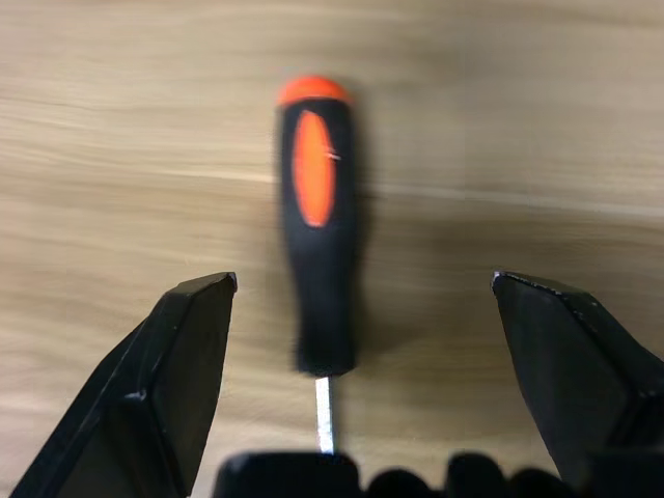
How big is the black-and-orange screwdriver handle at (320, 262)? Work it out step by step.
Physical size: about 9.4 cm
Edge pixels: (314, 76), (324, 375)
Size in pixels = sqrt((324 - 314)^2 + (375 - 76)^2) = 299 px
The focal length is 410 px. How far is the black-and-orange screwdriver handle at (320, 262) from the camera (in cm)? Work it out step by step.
Depth = focal length * physical size / size in pixels = 410 * 9.4 / 299 = 12.9 cm
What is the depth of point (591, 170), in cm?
13.7
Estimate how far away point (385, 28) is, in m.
0.153
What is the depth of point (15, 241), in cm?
15.0
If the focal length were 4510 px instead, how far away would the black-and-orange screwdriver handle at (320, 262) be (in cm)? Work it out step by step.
Depth = focal length * physical size / size in pixels = 4510 * 9.4 / 299 = 141.8 cm
